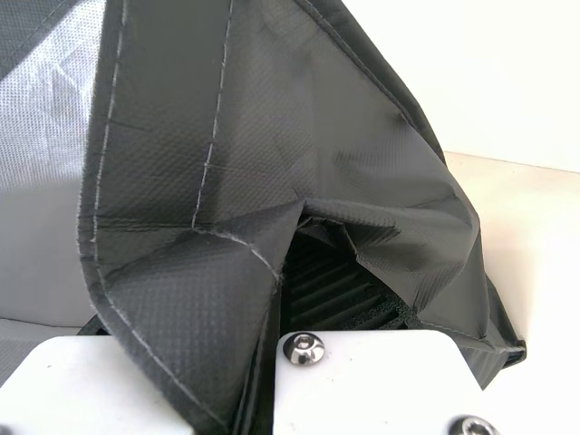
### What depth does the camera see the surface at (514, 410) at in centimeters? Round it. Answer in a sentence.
The camera sees the surface at (514, 410) at a depth of 30 centimetres.

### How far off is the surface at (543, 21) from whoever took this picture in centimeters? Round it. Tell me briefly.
The scene depth at the surface at (543, 21) is 23 centimetres.

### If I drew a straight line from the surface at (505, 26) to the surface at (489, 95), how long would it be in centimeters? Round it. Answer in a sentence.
A string stretched from the surface at (505, 26) to the surface at (489, 95) would measure 8 centimetres.

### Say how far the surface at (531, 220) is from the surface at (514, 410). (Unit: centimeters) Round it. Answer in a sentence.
Between the surface at (531, 220) and the surface at (514, 410), the distance is 18 centimetres.

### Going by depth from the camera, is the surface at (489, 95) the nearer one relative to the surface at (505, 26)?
no

